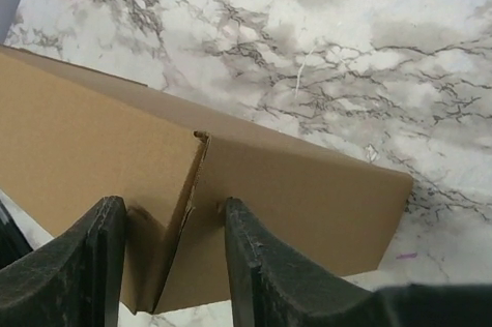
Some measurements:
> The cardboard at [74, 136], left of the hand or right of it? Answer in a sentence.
Compared with the jaws, the cardboard at [74, 136] is off to the left.
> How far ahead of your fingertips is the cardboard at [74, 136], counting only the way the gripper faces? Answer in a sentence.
The approach depth from the fingertips to the cardboard at [74, 136] is about 39 mm.
